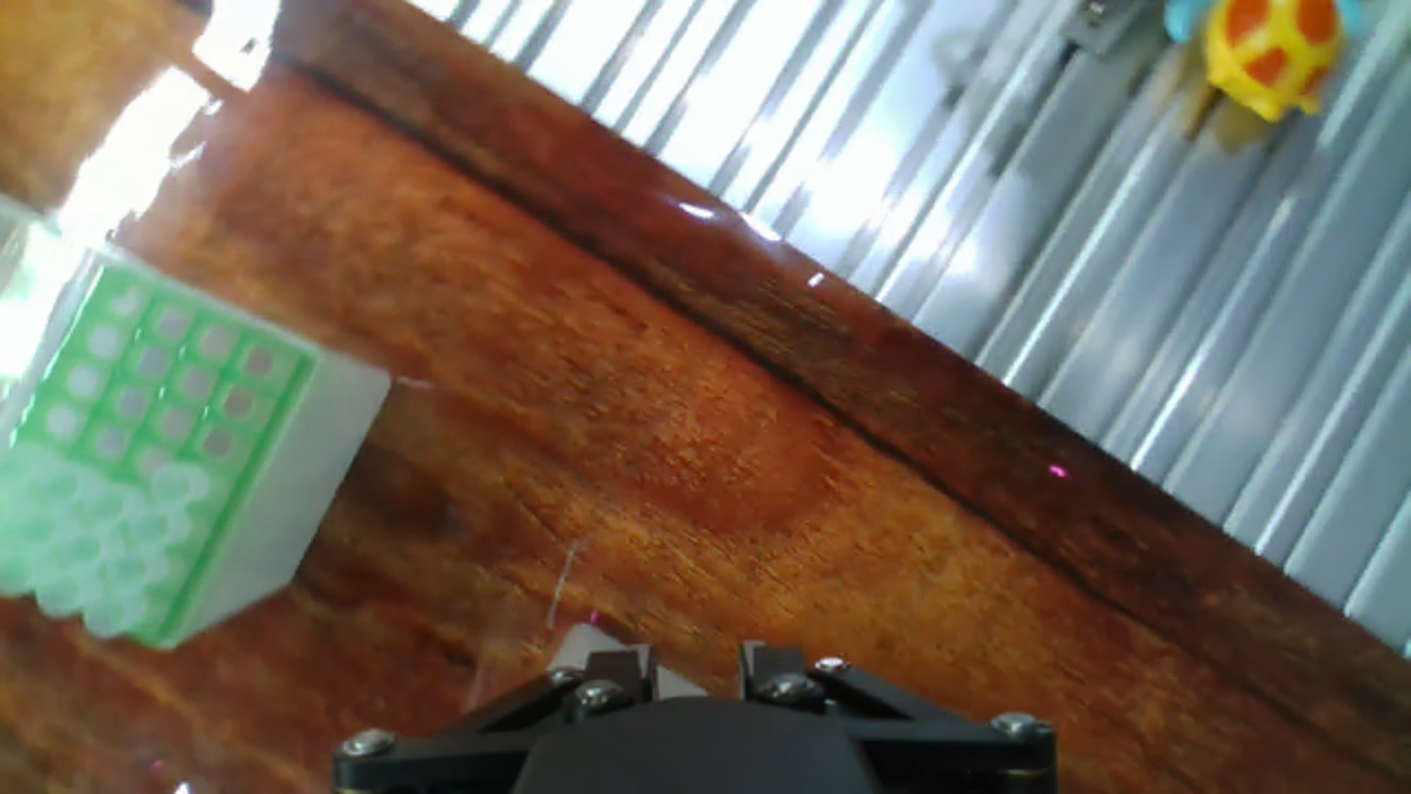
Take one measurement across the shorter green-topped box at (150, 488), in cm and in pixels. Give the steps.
Actual size ≈ 12.3 cm
Edges: (88, 628), (231, 308)
Size in pixels = √((231 - 88)² + (628 - 308)²) = 350 px
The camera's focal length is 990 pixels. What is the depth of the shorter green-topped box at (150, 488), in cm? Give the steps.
Distance from the camera = focal length × actual size / size in pixels = 990 × 12.3 / 350 = 34.8 cm
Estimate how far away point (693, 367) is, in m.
0.517
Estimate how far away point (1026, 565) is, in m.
0.523
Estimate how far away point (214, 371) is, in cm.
37.0
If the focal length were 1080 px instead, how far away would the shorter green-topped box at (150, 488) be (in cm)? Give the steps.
Distance from the camera = focal length × actual size / size in pixels = 1080 × 12.3 / 350 = 38.0 cm
